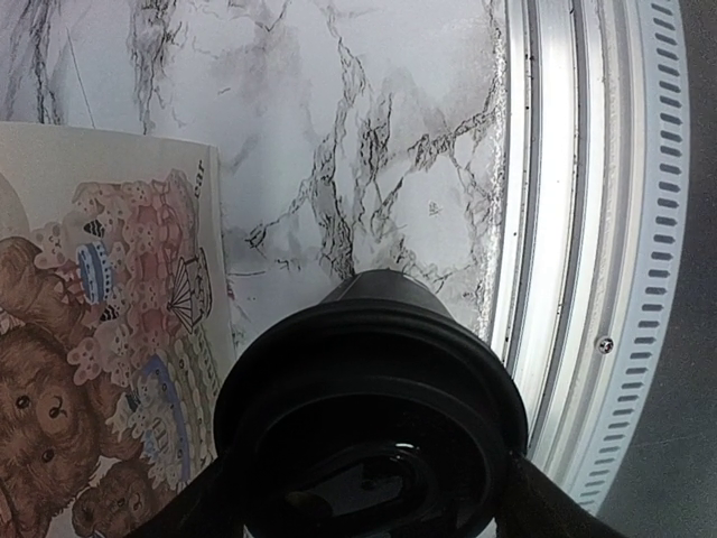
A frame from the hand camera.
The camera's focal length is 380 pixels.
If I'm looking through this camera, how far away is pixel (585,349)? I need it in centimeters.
Roughly 19.8 cm from the viewpoint.

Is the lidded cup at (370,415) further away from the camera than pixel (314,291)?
no

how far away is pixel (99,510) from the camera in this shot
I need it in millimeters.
Approximately 86 mm.

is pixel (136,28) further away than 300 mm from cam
no

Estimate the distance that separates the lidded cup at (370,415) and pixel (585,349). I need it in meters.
Around 0.178 m, point to point.

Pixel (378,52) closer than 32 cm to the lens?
yes

